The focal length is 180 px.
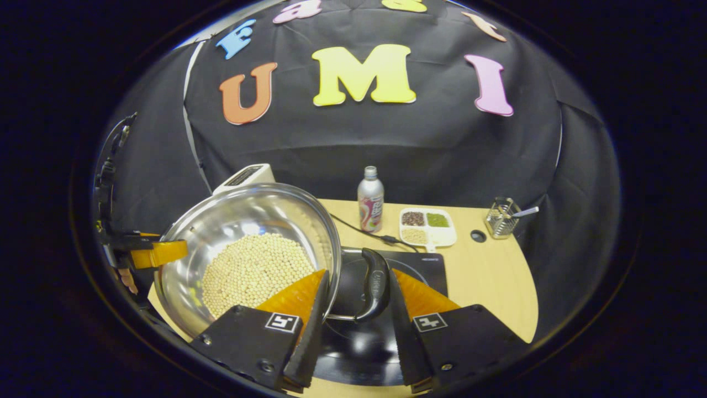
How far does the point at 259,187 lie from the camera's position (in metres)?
0.242

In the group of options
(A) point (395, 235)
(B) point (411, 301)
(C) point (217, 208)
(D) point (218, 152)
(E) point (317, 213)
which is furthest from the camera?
(D) point (218, 152)

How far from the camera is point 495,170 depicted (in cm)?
55.4

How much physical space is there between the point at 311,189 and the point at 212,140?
62.5 centimetres

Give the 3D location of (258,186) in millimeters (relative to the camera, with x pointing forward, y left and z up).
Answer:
(243, 148, 32)

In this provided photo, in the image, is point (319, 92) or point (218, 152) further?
point (218, 152)

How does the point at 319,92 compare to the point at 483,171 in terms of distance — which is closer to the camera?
the point at 319,92

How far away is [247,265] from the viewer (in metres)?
0.196

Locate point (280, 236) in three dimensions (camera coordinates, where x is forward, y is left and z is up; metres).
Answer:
(0.237, 0.107, -0.053)

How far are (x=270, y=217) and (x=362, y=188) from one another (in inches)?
9.69

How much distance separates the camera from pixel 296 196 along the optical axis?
22.2 centimetres

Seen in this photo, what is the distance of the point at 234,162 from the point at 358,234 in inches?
27.92

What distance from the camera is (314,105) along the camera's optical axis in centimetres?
55.5

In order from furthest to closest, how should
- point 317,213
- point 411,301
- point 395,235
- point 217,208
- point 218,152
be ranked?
1. point 218,152
2. point 395,235
3. point 217,208
4. point 317,213
5. point 411,301

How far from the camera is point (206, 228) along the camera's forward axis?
0.212 metres

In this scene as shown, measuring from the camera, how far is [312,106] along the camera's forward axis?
1.824 feet

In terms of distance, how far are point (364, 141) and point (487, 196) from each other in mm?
598

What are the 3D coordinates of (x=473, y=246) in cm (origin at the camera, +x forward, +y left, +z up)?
(39.7, -32.2, -13.2)

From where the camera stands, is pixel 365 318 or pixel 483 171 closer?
pixel 365 318

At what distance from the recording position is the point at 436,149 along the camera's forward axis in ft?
1.916

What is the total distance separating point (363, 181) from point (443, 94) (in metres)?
0.477

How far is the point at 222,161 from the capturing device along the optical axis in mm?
699

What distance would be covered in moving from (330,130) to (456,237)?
0.589 metres
